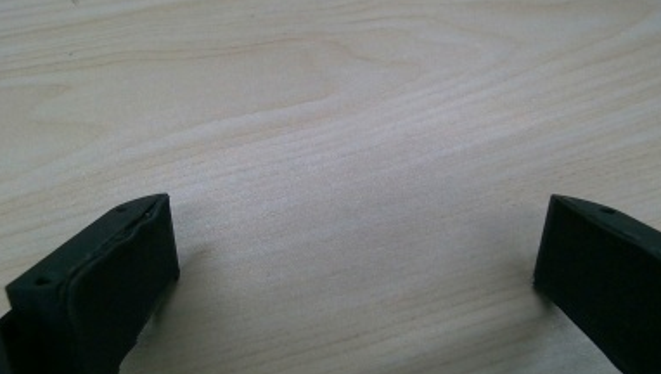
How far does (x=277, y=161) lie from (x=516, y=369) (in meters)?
0.082

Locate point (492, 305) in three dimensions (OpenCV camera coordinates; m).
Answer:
(0.041, 0.030, 0.095)

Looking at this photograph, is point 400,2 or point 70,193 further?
point 400,2

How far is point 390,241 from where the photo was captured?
102 millimetres

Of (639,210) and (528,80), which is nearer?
(639,210)

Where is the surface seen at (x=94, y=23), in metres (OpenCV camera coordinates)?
(-0.089, -0.062, 0.139)

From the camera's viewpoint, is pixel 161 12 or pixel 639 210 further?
pixel 161 12

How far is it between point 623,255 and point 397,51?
0.095m

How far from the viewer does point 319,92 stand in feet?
0.411

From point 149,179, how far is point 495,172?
10.3 cm

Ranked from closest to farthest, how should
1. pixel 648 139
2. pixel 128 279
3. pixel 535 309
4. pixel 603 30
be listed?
pixel 128 279
pixel 535 309
pixel 648 139
pixel 603 30

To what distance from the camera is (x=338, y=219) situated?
4.14 inches

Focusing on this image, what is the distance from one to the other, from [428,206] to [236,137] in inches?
2.43

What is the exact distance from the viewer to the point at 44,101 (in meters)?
0.122

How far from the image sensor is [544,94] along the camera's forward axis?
12.6cm

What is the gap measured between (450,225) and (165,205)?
74 mm

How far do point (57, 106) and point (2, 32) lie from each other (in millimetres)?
47

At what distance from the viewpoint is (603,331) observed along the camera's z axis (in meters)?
0.071

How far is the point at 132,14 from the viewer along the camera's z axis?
0.464ft

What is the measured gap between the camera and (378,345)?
9.1 cm

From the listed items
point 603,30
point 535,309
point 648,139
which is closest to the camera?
point 535,309

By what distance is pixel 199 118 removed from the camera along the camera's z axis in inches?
4.72

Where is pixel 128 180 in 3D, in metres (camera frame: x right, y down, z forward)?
(-0.060, -0.002, 0.110)
